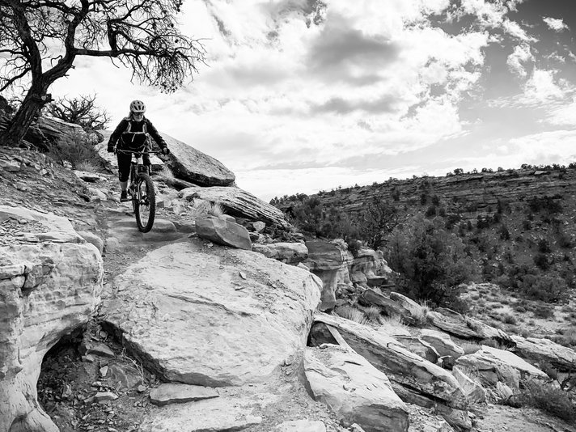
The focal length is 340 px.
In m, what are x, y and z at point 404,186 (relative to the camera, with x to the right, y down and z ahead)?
(18.84, -4.78, 55.81)

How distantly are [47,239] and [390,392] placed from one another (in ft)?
15.8

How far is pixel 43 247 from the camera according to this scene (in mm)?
3547

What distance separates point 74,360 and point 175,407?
139 centimetres

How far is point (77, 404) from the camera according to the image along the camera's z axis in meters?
3.53

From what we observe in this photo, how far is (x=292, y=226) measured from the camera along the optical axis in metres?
13.0

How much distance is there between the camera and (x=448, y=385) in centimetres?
621

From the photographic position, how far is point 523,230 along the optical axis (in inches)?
1577

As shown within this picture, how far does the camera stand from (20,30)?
30.6 ft

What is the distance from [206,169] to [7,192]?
772cm

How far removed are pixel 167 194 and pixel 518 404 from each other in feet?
36.3

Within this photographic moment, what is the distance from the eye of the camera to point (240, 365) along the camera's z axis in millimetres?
4443

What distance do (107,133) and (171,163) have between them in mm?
4555

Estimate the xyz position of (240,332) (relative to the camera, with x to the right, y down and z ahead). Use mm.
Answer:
(-694, 1711, 5001)

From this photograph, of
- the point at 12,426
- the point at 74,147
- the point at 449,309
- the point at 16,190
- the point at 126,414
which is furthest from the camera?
the point at 449,309

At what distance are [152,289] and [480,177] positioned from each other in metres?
57.2

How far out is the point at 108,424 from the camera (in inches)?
133

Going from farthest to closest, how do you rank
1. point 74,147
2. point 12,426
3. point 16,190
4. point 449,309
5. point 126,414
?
point 449,309 > point 74,147 > point 16,190 > point 126,414 > point 12,426

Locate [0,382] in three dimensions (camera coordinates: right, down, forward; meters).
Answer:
(-2.35, 1.36, 2.78)

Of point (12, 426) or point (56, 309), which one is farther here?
point (56, 309)

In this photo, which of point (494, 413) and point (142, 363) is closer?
point (142, 363)

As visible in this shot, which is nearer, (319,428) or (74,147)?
(319,428)

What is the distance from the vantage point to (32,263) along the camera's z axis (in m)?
3.16
